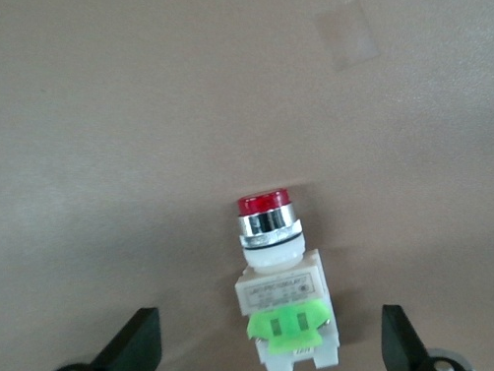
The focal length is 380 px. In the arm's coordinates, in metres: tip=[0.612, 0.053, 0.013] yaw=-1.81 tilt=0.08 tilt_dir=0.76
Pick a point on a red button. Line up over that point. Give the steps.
Red button: at (256, 204)
Spot straight below the gripper: (273, 315)
Error right in the picture ≈ -0.007 m
Error up in the picture ≈ 0.049 m
Picture right, in the arm's axes = (cos(yaw), sin(yaw)) = (cos(-1.81), sin(-1.81)) = (-0.237, -0.972)
Picture up, in the arm's axes = (-sin(yaw), cos(yaw)) = (0.972, -0.237)
Move = error right × picture right + error up × picture up = -0.007 × (-0.237, -0.972) + 0.049 × (0.972, -0.237) = (0.049, -0.005) m
Target = tip + move = (0.612, 0.053) + (0.049, -0.005) = (0.661, 0.048) m
Length of the move = √(0.049² + (-0.005)²) = 0.049 m
Lined up already (within 0.02 m)? 0.049 ≥ 0.02, so no
